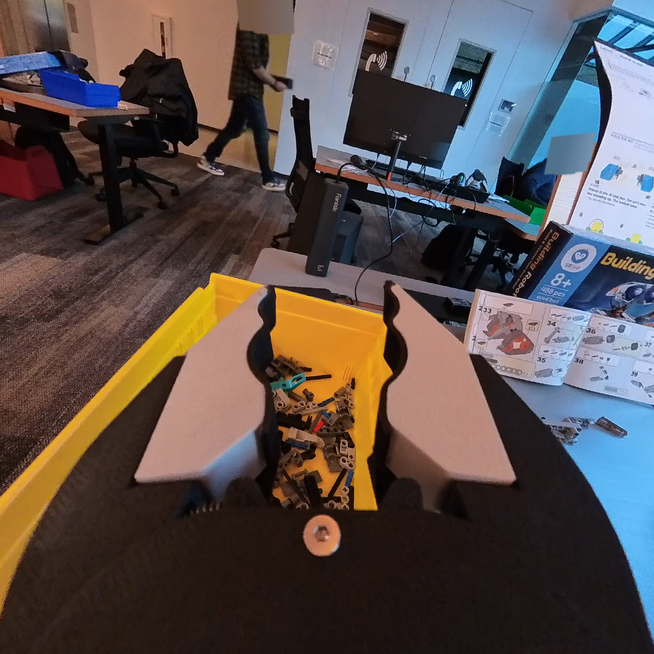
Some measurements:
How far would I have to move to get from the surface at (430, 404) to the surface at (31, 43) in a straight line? roughly 753 cm
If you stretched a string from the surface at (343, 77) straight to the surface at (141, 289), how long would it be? roughly 370 cm
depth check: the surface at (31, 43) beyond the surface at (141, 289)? yep
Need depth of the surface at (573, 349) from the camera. roughly 50 cm
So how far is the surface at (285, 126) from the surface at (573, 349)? roughly 445 cm
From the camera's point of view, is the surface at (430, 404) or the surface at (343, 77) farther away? the surface at (343, 77)
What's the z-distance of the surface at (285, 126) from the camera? roughly 398 cm
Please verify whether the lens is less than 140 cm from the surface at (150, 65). nope
